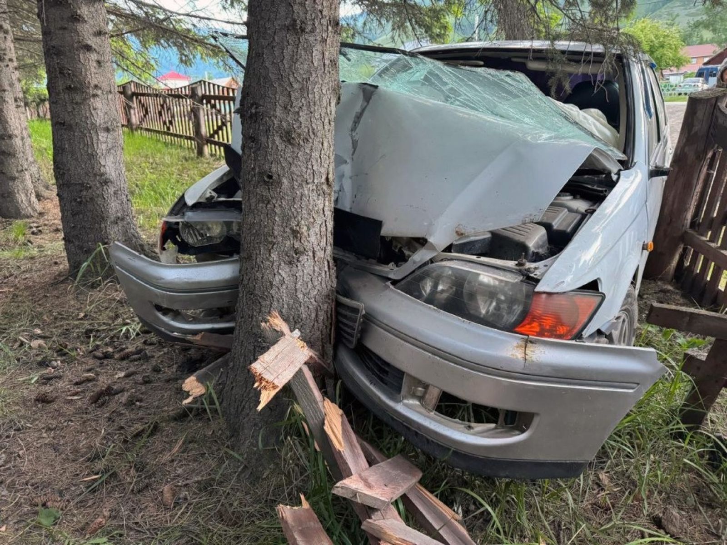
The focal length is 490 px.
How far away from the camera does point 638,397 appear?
5.17 feet

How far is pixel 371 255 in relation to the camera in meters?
2.06

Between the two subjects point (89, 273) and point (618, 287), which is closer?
point (618, 287)

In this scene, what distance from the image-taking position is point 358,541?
5.72ft

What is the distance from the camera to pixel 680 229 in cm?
414

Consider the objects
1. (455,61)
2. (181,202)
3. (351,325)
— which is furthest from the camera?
(455,61)

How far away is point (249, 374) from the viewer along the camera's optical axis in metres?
2.08

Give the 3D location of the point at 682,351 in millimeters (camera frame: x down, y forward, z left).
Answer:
(486, 2994, -1964)

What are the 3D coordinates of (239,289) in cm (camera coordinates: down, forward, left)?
(8, 213, 54)

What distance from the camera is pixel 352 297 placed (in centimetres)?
201

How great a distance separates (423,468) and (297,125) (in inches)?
56.9

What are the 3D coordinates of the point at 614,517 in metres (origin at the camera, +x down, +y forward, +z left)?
(0.97, 1.92, -0.99)

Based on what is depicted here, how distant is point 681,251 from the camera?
422 centimetres

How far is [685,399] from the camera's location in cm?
230

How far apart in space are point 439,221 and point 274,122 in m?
0.72

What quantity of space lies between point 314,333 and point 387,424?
0.48 m

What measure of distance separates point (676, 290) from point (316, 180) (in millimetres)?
3631

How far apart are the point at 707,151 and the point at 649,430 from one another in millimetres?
2793

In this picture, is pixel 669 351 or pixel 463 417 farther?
pixel 669 351

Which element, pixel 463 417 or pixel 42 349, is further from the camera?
pixel 42 349

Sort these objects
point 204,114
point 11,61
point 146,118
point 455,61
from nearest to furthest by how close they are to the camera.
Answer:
point 455,61, point 11,61, point 204,114, point 146,118

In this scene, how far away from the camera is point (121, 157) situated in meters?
3.59

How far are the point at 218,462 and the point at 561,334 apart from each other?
1500 millimetres
